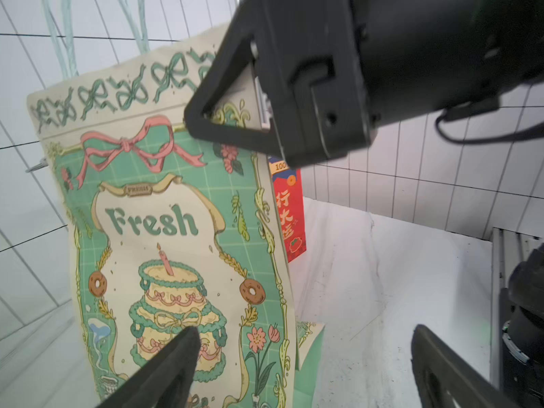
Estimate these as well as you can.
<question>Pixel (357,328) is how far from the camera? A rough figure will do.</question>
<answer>about 16 in</answer>
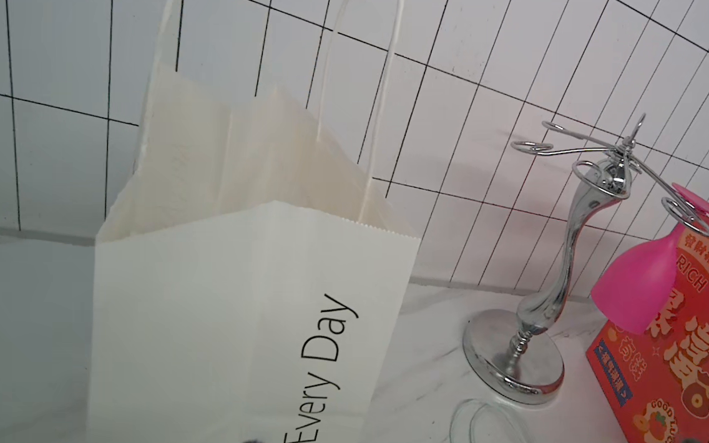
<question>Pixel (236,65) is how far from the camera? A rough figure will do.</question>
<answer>about 20 in</answer>
